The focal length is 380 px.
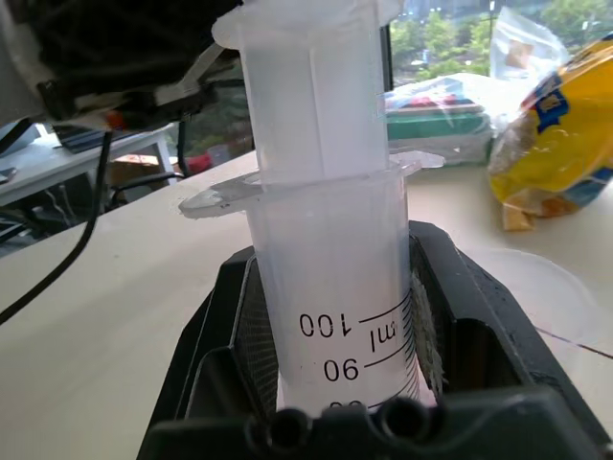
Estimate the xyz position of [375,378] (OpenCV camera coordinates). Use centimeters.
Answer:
(1.6, 3.2, 8.2)

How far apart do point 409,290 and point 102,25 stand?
0.101 meters

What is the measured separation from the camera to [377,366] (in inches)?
3.22

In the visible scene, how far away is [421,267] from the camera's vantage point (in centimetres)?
7.8

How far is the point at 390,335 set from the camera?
8.2 cm

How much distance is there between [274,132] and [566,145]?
0.334 metres

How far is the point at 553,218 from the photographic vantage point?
363 mm

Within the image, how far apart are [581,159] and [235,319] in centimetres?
35.2

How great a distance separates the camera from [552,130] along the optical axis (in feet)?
1.056

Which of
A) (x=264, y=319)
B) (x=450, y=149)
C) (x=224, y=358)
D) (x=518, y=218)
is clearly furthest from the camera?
(x=450, y=149)

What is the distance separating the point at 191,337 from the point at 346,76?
0.055 m

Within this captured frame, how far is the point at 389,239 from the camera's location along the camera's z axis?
77 mm

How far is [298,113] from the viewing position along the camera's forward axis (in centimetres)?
7.2

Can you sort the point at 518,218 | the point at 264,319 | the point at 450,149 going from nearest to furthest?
the point at 264,319 → the point at 518,218 → the point at 450,149

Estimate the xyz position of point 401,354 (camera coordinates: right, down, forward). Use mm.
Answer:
(22, 28, 85)

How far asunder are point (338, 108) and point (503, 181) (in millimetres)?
343

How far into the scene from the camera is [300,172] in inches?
2.94

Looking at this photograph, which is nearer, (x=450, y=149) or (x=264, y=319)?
(x=264, y=319)

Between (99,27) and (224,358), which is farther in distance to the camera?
(99,27)

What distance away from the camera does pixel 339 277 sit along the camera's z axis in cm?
7.6

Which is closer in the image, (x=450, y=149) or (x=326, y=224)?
(x=326, y=224)

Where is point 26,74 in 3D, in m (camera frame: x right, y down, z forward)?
(-0.085, -0.048, 0.116)

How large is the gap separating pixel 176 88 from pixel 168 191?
431mm
